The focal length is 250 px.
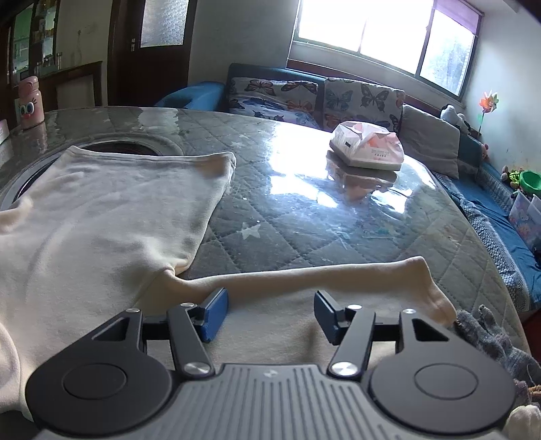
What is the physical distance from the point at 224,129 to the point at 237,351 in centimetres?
40.5

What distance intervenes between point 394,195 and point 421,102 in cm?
243.3

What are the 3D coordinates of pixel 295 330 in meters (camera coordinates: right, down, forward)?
(0.017, 0.066, 0.162)

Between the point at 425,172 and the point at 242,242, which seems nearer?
the point at 242,242

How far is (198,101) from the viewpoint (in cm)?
119.1

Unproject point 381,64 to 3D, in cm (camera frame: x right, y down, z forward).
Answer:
(114.6, -174.1, 198.4)

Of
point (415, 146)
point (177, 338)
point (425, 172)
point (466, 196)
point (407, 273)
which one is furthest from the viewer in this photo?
point (415, 146)

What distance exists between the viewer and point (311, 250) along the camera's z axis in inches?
8.96

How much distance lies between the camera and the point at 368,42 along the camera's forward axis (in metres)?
1.93

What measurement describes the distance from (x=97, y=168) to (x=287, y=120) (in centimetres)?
139.5

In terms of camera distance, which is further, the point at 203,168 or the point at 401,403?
the point at 203,168

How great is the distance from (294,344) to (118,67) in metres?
2.67

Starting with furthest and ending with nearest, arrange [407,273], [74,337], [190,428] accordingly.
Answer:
[407,273], [74,337], [190,428]

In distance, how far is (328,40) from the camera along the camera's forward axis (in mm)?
1973

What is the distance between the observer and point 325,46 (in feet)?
6.51

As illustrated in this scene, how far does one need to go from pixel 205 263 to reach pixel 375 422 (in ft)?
0.58

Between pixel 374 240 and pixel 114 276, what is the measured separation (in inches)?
9.80

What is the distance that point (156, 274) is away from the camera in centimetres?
15.4

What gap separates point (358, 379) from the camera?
0.173 feet

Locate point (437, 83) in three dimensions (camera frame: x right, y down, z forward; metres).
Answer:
(1.929, -1.732, 2.037)

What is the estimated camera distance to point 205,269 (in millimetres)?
192

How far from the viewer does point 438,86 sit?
6.653 feet

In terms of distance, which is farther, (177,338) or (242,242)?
(242,242)
